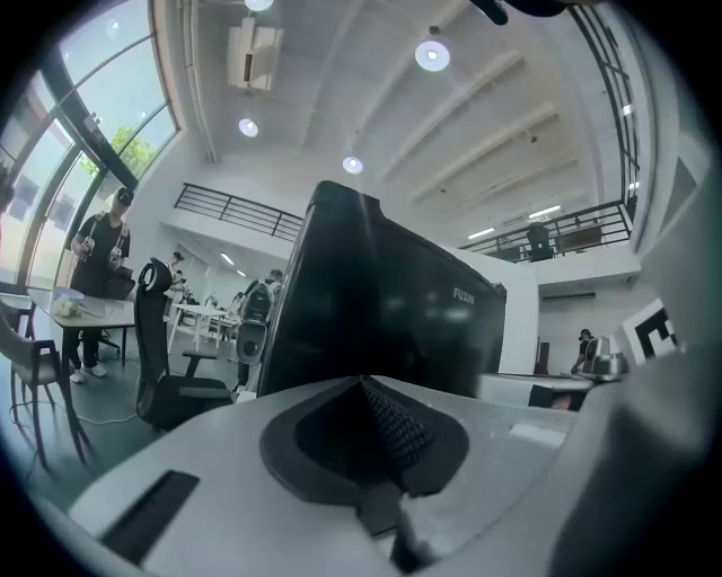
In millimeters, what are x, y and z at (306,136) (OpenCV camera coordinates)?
(-1536, -4322, 3722)

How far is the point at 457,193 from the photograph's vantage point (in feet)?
14.946

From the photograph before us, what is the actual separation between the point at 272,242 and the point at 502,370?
5036 mm

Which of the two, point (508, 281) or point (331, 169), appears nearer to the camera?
point (508, 281)

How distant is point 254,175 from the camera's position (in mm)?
3670

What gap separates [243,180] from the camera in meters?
3.561

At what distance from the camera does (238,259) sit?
13.732 feet

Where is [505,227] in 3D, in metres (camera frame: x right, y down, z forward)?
(4.778, -2.083, 4.443)

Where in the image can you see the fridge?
(384, 316)

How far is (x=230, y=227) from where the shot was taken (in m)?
3.489

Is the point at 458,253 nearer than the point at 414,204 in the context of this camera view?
Yes

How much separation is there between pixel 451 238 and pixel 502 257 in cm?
306.0

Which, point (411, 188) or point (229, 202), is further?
point (411, 188)

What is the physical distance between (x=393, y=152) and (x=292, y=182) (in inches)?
115.67

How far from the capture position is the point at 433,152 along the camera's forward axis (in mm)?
3707

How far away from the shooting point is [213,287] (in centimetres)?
424.0

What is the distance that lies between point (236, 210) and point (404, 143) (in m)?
4.720

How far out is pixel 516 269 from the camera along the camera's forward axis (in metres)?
1.689
